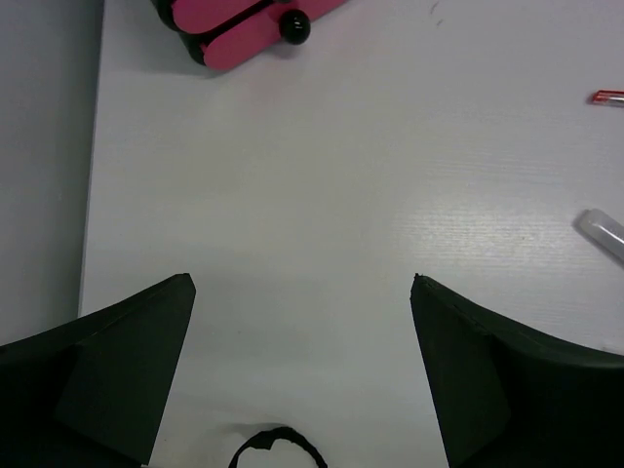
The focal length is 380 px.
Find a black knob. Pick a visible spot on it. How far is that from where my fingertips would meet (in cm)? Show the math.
Where the fingertips would meet: at (298, 282), depth ≈ 14.9 cm
Black knob: at (295, 24), depth ≈ 34.6 cm
Forward = object depth - fingertip depth = 34.6 - 14.9 = 19.7 cm
Right of the fingertips ≈ -1.1 cm
Down from the fingertips ≈ -21.0 cm
Straight-line distance = √(forward² + right² + down²) = √(19.7² + (-1.1)² + (-21.0)²) = 28.8 cm
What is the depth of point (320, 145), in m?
0.383
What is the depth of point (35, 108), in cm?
42.1
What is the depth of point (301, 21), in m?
0.347
